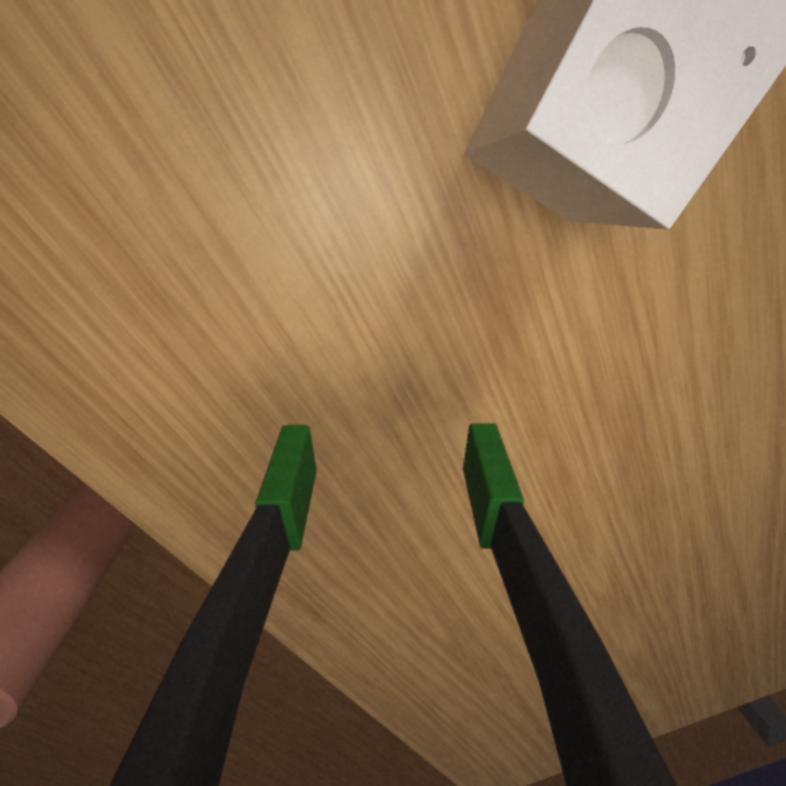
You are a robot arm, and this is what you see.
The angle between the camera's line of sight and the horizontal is 63 deg.
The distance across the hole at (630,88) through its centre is 3.2cm.
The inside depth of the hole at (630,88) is 0.5cm.
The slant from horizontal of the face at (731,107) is 0 deg.
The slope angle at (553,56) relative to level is 90 deg.
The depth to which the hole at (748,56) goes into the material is 0.4cm.
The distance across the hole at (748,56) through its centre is 0.5cm.
